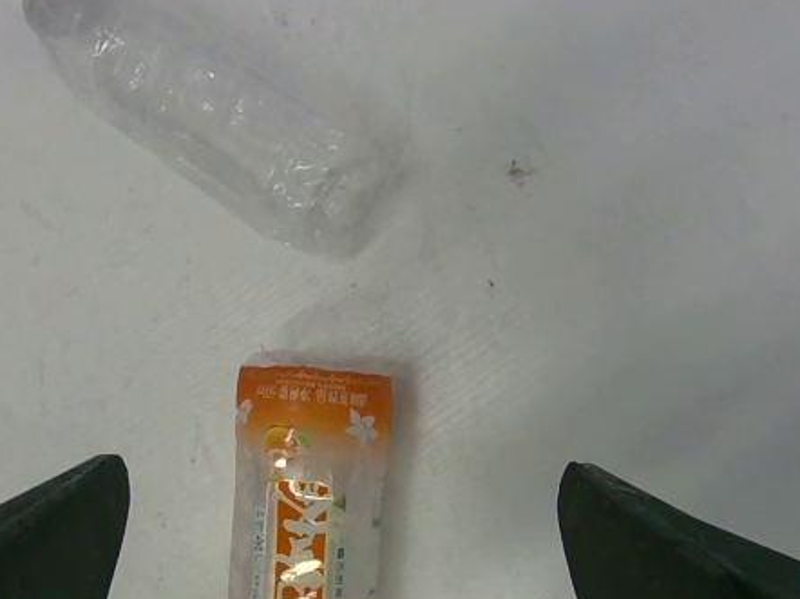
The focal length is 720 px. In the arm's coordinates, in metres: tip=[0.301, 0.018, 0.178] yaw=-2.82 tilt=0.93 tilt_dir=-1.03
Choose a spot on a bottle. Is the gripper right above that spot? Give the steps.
Bottle: pixel (294, 165)
Spot straight below the gripper: (458, 440)
Offset right in the picture ≈ -0.080 m
Offset up in the picture ≈ 0.131 m
Picture right, in the arm's axes = (cos(yaw), sin(yaw)) = (cos(-2.82), sin(-2.82)) = (-0.949, -0.316)
Picture up, in the arm's axes = (-sin(yaw), cos(yaw)) = (0.316, -0.949)
Move = offset right * picture right + offset up * picture up = -0.080 * (-0.949, -0.316) + 0.131 * (0.316, -0.949) = (0.117, -0.099) m
New position = tip + move = (0.301, 0.018) + (0.117, -0.099) = (0.418, -0.081) m
Distance to move = sqrt(0.117^2 + (-0.099)^2) = 0.153 m
Lined up (within 0.02 m)? 0.153 >= 0.02, so no
